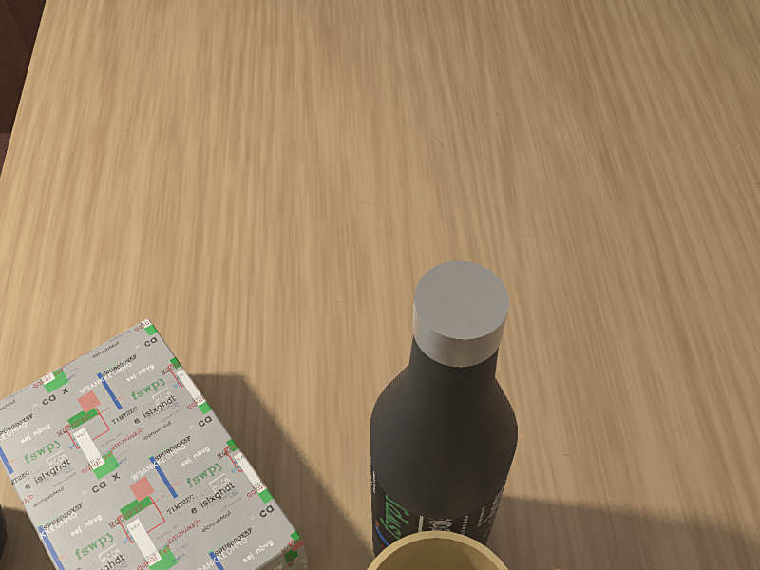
Query: For this image, determine the depth of the bottle @ column 445, row 414. (in cm) Round it. Tell me briefly.
Result: Around 30 cm.
Query: Distance of the spot at pixel column 133, row 315 from the lens in cm? Round it. Tell me briefly.
Result: Depth: 54 cm.
Query: How far off is the spot at pixel column 259, row 562 from whoever took this picture in cm? Round it. Tell me briefly.
Result: Maybe 39 cm.
Query: Checking: how far is the spot at pixel column 60, row 529 from my camera right now in cm? Round it. Tell me briefly.
Result: 40 cm from the camera.
